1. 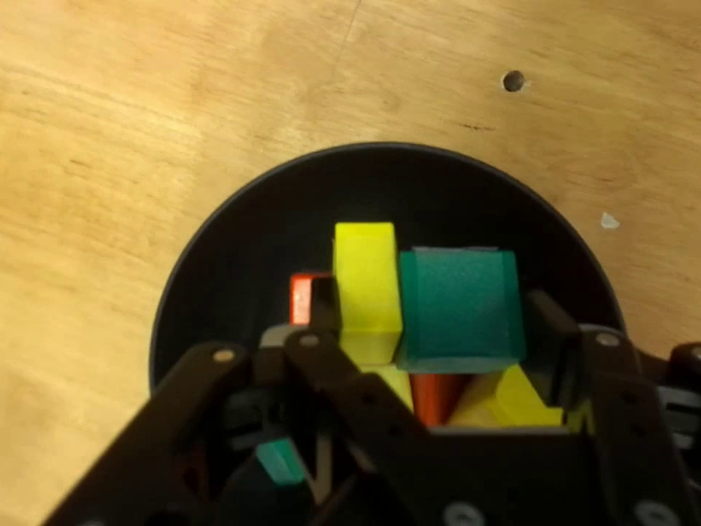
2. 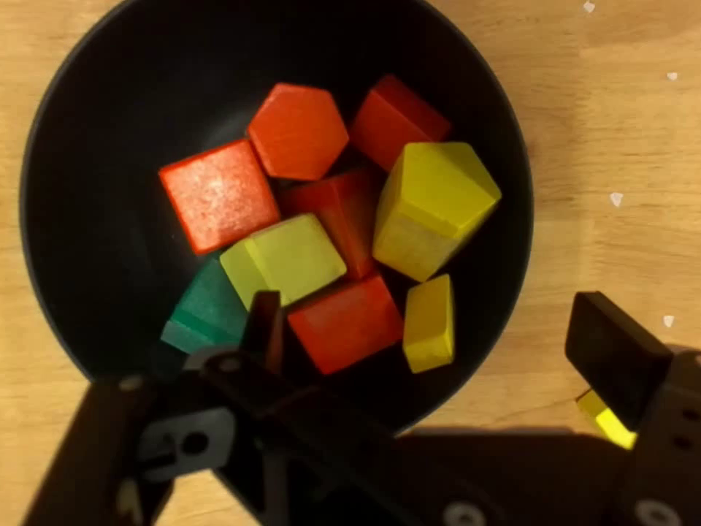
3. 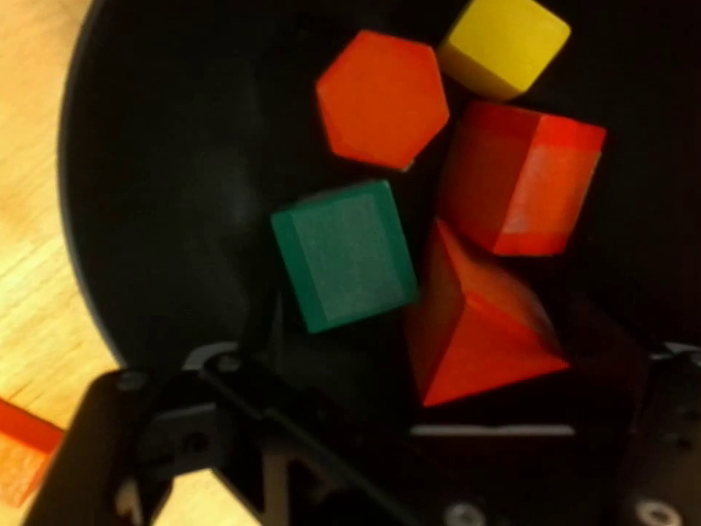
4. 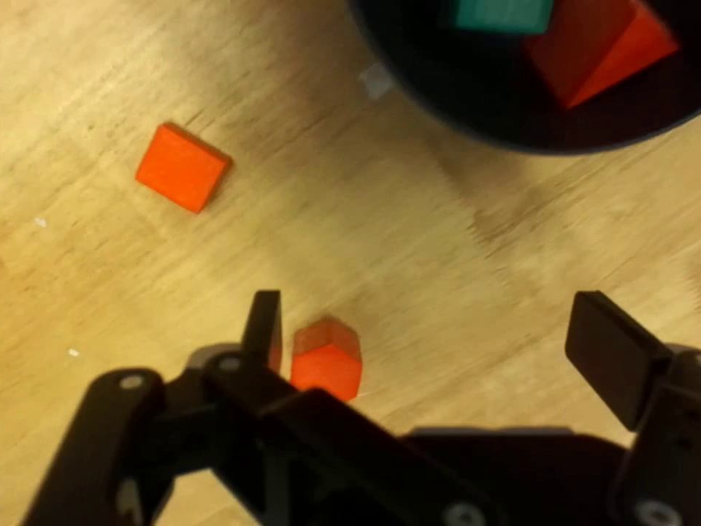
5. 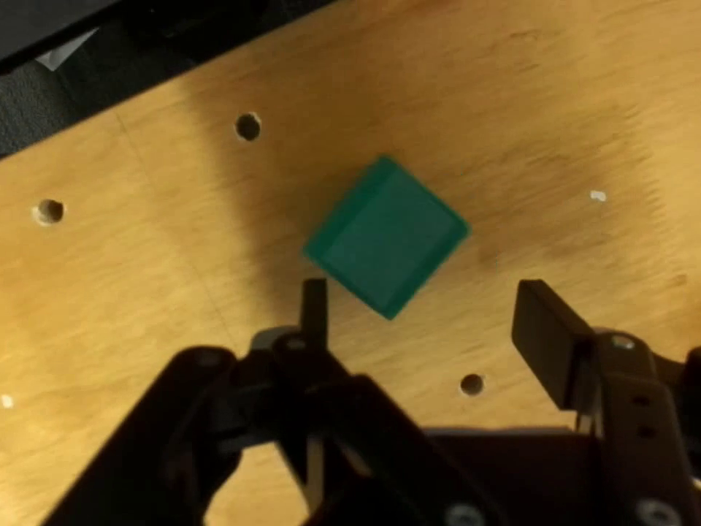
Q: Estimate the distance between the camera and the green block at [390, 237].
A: It's 179mm away.
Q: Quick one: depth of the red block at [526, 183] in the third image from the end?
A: It's about 147mm away.
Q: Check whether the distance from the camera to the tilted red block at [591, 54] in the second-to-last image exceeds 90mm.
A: yes
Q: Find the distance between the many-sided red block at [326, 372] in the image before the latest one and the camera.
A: Roughly 263mm.
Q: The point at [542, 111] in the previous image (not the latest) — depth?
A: The camera is 221mm from the point at [542, 111] in the previous image (not the latest).
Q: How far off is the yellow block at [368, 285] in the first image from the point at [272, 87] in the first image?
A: About 140mm apart.
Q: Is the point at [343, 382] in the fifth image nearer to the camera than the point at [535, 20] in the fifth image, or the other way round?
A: Should be the point at [343, 382] in the fifth image.
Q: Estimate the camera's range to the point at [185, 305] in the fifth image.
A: Close to 208mm.
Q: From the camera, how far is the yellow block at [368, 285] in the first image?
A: 162mm from the camera.
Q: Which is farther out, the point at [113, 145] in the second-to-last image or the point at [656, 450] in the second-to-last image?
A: the point at [113, 145] in the second-to-last image
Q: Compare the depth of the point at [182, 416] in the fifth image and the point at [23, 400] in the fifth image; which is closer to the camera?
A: The point at [182, 416] in the fifth image is nearer.
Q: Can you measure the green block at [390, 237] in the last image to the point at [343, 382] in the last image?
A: It's about 87mm.
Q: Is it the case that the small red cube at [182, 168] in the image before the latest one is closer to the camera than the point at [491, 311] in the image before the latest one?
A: yes
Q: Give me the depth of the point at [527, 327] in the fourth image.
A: 296mm.
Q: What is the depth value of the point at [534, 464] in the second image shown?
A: The point at [534, 464] in the second image shown sits about 89mm away.
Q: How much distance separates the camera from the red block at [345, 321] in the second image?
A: I'd estimate 213mm.
